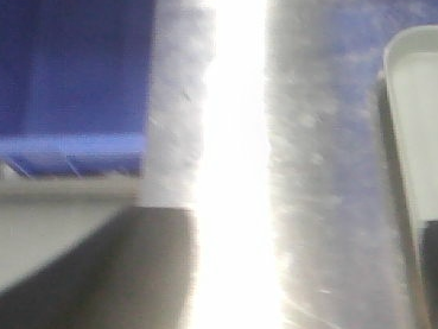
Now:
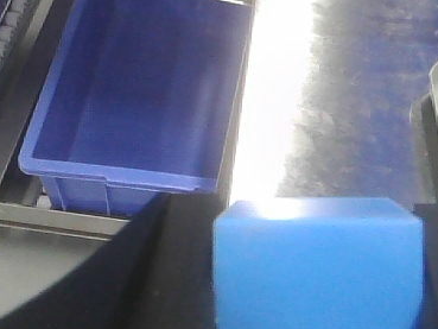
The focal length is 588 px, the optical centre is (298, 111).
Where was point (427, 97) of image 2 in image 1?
[382, 87]
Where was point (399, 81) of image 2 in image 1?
[350, 66]
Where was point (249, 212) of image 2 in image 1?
moved
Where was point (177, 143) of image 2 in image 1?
[141, 87]
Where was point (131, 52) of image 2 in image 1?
out of view
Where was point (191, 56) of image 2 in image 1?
out of view
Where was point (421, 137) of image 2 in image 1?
[381, 141]
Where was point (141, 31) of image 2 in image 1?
out of view
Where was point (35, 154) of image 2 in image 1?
out of view
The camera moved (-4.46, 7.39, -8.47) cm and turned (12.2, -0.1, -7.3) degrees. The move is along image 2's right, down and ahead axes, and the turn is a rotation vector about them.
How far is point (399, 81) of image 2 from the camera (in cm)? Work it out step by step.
Match in image 1: (350, 66)
Lens distortion: small
Corrected for the turn = (350, 66) rotated by (-12.2, 0.1, 7.3) degrees = (349, 199)
Shift in y = 199 - 81 = 118 px
Pixels from centre = 199 - 111 = 88 px
Depth = (focal length * move down - pixels from centre * move ahead) / shift = (588 * 7.39 - 88 * (-8.47)) / 118 = (4345.32 - (-745.36)) / 118 = 5090.68 / 118 = 43.1 cm
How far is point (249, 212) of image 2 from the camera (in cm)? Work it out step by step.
Match in image 1: it moved, so can't triangulate
Depth by eye: about 9.8 cm
